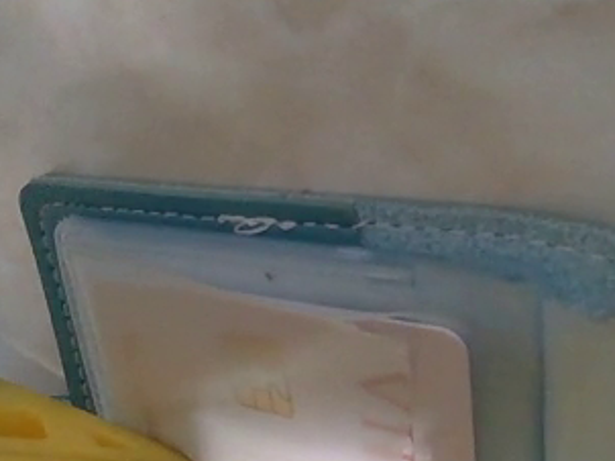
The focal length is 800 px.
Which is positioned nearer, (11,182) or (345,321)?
(345,321)

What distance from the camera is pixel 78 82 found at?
110 mm

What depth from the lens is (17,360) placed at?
0.487 ft

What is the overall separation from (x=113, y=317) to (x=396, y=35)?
0.06 meters

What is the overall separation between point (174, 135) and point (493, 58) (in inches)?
1.74

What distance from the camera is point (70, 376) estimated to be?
5.19 inches

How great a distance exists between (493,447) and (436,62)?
4.3 cm

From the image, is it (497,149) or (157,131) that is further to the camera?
(157,131)

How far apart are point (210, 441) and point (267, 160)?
4.3 centimetres

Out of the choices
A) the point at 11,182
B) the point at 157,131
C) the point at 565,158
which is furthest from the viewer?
the point at 11,182

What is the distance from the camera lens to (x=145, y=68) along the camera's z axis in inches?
4.06

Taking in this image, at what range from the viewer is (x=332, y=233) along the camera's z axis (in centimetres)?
9.5

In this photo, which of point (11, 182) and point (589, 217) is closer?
point (589, 217)

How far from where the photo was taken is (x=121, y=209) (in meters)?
0.11

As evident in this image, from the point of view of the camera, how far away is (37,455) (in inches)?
4.03

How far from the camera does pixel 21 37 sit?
11.2 cm

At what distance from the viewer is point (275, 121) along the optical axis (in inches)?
3.79

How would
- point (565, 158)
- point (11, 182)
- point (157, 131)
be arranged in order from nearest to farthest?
point (565, 158)
point (157, 131)
point (11, 182)

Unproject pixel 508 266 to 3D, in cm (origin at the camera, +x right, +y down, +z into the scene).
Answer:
(2.1, 0.4, 8.5)

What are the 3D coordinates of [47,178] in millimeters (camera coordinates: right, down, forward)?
(-40, -8, 121)

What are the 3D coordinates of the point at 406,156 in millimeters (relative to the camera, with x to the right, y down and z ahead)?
(11, -8, 89)

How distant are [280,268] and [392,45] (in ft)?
0.10

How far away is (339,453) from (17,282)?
0.225 feet
